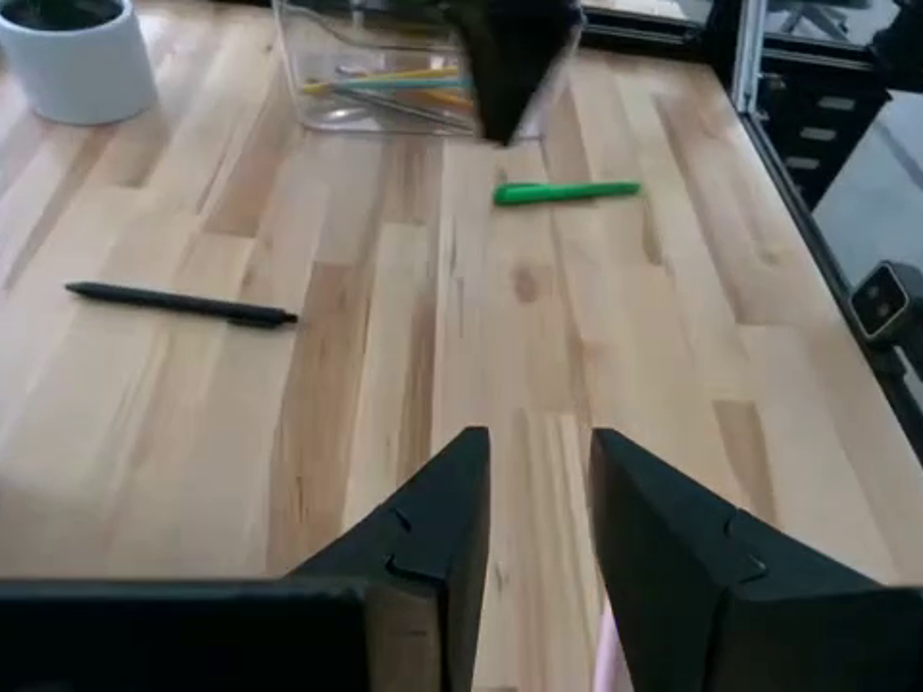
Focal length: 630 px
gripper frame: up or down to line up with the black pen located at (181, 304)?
Down.

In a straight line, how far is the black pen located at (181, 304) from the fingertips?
~359 mm.

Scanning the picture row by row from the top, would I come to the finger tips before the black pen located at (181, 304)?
No.

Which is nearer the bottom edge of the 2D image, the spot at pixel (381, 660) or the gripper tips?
The spot at pixel (381, 660).

